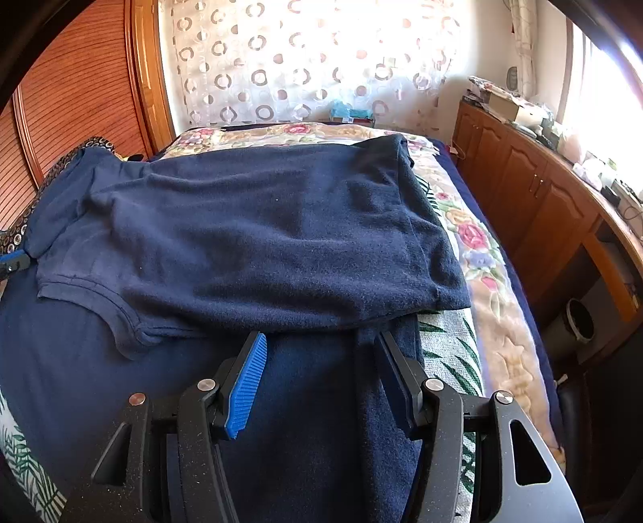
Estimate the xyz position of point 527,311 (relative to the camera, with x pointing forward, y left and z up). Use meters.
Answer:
(0.436, -0.493, -0.088)

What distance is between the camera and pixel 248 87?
142.4 centimetres

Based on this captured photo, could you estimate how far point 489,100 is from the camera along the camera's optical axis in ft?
3.201

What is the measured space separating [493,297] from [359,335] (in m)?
0.486

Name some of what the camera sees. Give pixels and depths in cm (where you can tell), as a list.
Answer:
- floral bedspread (474, 250): 56.0 cm
- navy cloth (314, 402): 11.3 cm
- wooden cabinet (543, 201)
- bin (579, 322)

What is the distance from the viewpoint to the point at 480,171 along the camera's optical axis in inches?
48.30

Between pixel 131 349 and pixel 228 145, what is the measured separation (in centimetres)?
116.5

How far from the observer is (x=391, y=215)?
17.1 cm

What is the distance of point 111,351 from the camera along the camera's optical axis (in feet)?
0.401

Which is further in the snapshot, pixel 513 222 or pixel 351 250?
pixel 513 222

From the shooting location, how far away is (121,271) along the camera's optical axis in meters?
0.167

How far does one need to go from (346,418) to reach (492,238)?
72.7cm

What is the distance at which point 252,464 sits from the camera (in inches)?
3.69

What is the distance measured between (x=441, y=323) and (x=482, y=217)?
74.5cm

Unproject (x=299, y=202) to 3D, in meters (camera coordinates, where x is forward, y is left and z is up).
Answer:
(0.200, 0.017, 0.060)

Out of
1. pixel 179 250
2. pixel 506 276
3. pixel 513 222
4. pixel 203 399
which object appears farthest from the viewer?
pixel 513 222

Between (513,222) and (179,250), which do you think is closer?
(179,250)

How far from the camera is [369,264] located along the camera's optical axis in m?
0.147
